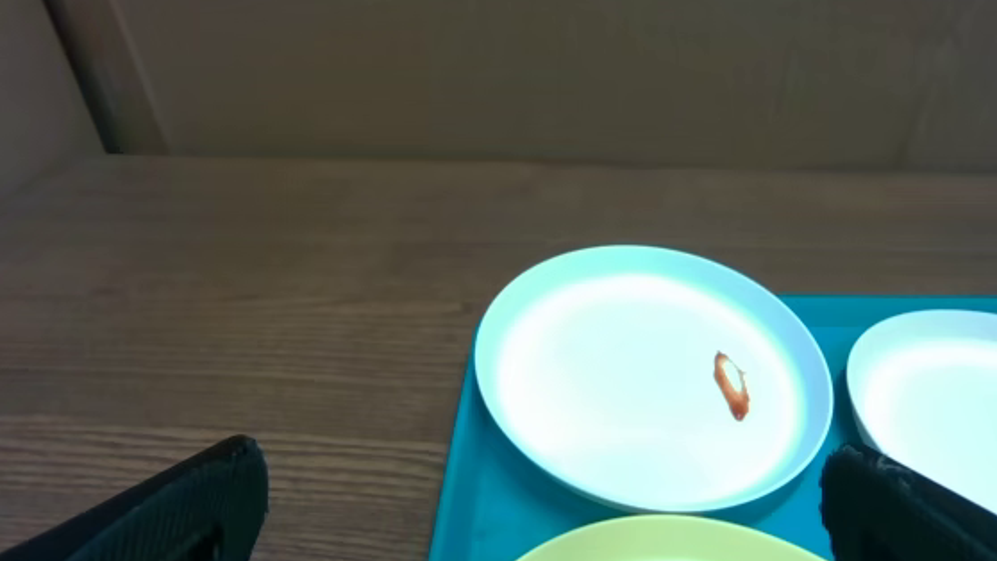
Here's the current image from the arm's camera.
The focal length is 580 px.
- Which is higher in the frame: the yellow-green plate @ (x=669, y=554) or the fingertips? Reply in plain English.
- The fingertips are higher in the frame.
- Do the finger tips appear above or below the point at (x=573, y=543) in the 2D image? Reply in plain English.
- The finger tips appear above the point at (x=573, y=543) in the 2D image.
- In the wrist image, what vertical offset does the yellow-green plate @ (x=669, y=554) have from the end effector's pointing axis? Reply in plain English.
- Seen from the wrist camera, the yellow-green plate @ (x=669, y=554) sits off the gripper axis vertically, at 13.4 centimeters down.
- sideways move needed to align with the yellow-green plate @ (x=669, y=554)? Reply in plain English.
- Relative to the jaws, the side-to-side position of the yellow-green plate @ (x=669, y=554) is 5.0 centimeters to the right.
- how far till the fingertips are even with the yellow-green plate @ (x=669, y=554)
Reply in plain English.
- The fingertips would come level with the yellow-green plate @ (x=669, y=554) after a forward move of 8.6 centimeters.
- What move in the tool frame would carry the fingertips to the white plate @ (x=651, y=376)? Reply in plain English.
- In the end effector's own frame, reaching the white plate @ (x=651, y=376) takes a move of 5.9 centimeters to the right, 12.7 centimeters down and 19.4 centimeters forward.
